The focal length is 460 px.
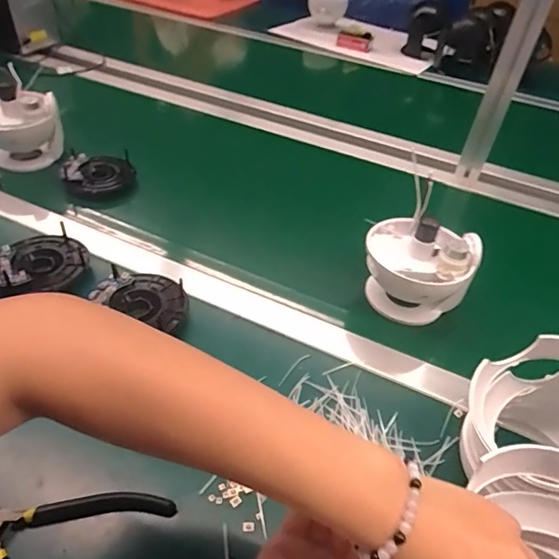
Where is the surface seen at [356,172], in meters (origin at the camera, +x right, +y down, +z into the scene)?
(0.154, -0.214, 0.928)

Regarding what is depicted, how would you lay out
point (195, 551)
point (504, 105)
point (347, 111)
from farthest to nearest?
point (347, 111)
point (504, 105)
point (195, 551)

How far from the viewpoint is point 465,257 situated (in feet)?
1.62

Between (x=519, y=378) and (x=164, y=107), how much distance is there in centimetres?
85.2

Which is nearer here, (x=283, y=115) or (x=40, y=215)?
(x=40, y=215)

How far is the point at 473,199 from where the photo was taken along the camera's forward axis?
84.6cm

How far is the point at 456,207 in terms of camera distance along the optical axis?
2.837 ft

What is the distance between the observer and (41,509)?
34.4cm

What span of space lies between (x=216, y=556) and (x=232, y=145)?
0.78 metres

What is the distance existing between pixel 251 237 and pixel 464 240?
0.62 meters

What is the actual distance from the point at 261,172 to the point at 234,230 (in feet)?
0.54

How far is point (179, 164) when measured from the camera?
99.7 centimetres

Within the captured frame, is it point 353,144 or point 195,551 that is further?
point 353,144

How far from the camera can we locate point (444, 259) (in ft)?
1.62

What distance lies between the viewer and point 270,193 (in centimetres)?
98.2

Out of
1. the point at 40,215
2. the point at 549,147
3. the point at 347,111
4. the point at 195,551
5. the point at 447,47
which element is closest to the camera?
the point at 195,551

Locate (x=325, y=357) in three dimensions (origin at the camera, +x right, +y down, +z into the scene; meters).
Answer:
(0.049, 0.082, 0.485)

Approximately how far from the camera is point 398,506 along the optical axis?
0.23 meters

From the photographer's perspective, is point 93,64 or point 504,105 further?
point 93,64

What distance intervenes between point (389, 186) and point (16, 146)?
0.66 m

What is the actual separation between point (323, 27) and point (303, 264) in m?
0.92

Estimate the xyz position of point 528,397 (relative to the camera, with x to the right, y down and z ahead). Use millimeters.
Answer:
(226, 107, 421)

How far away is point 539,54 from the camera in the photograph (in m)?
1.18
